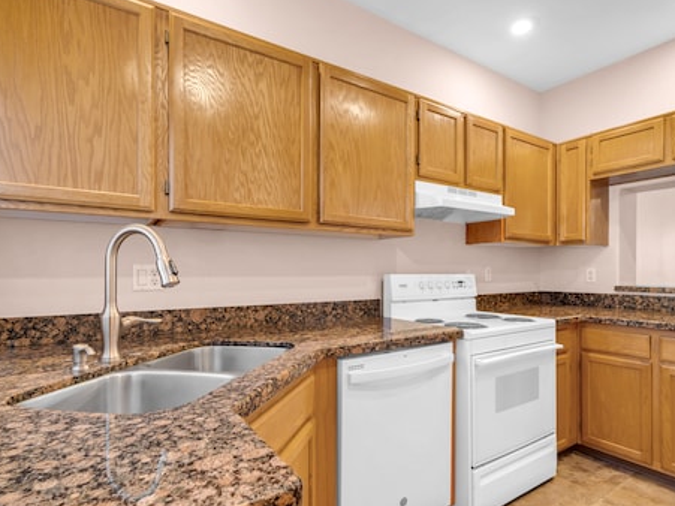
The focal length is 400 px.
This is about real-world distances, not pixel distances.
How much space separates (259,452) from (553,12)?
9.26 ft

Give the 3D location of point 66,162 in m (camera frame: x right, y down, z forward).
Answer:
(-0.86, -0.29, 1.41)

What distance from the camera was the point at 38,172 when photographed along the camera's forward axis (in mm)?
1374

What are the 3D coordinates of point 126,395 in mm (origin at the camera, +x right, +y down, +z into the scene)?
(-615, 426, 1229)

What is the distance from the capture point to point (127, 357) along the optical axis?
1317mm

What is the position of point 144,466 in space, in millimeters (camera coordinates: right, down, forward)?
(-260, 293, 560)

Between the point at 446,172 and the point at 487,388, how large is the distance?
1.22 metres

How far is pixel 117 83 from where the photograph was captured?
4.89ft

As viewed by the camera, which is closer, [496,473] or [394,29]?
[496,473]

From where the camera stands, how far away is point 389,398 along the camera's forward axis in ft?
5.23

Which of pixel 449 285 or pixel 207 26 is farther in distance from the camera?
pixel 449 285

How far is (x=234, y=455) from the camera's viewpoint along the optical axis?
578 millimetres

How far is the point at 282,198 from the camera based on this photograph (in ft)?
5.83

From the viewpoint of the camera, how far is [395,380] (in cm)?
160

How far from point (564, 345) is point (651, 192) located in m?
1.52

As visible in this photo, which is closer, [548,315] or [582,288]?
[548,315]

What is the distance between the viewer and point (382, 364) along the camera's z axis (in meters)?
1.58

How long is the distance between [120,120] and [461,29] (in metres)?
2.11

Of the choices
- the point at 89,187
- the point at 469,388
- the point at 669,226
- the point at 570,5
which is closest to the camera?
the point at 89,187

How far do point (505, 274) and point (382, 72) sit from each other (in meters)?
1.74

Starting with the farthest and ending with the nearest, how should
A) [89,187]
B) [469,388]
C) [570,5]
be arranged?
[570,5], [469,388], [89,187]

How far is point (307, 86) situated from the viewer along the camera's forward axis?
6.14 feet

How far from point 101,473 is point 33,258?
1385 millimetres
